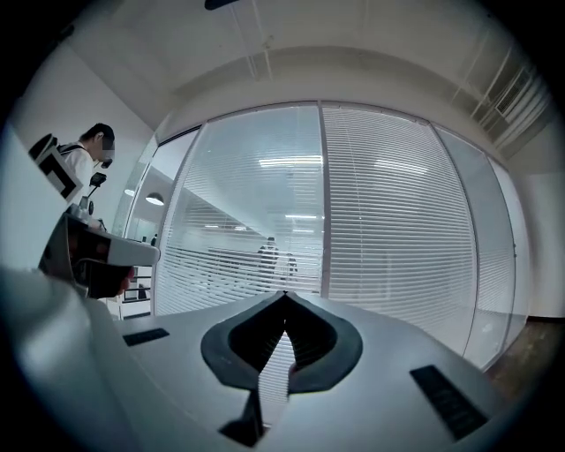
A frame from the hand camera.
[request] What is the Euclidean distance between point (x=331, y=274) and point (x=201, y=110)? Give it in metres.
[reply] about 1.749 metres
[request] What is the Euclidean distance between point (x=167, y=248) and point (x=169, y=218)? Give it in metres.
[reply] about 0.205 metres
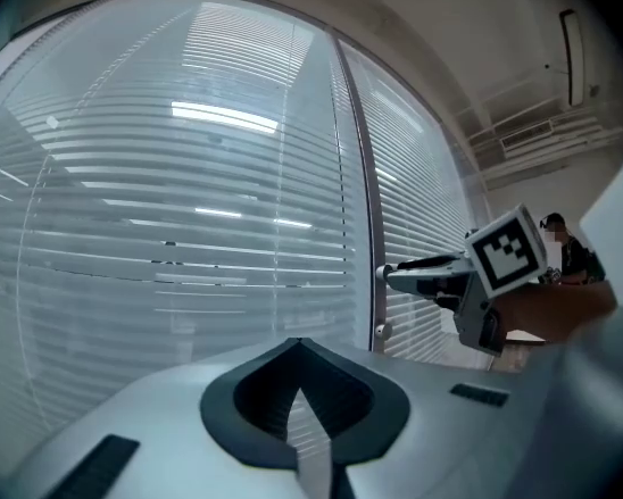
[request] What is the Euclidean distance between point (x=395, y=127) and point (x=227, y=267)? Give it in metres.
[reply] about 0.615 metres
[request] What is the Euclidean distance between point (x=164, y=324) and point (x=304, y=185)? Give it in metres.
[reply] about 0.258 metres
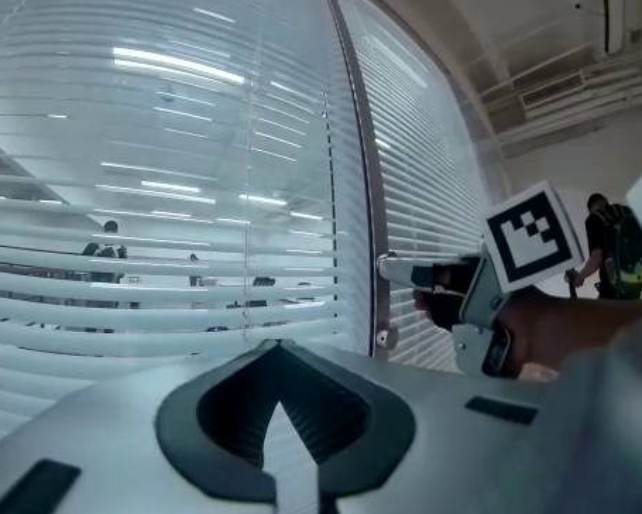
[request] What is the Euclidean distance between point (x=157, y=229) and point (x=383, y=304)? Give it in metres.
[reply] about 0.272 metres
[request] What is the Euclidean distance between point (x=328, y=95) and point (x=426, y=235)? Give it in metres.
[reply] about 0.315 metres
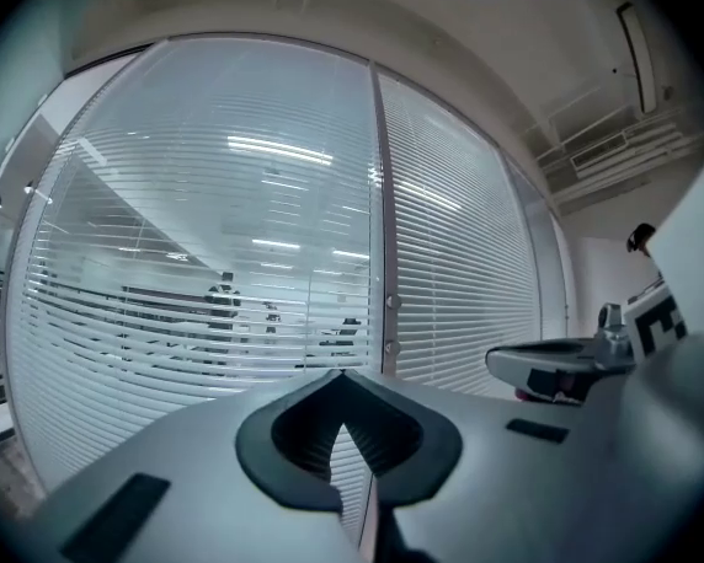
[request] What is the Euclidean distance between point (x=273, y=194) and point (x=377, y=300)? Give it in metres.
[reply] about 0.273 metres
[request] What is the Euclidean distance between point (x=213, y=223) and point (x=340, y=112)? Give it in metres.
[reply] about 0.449 metres
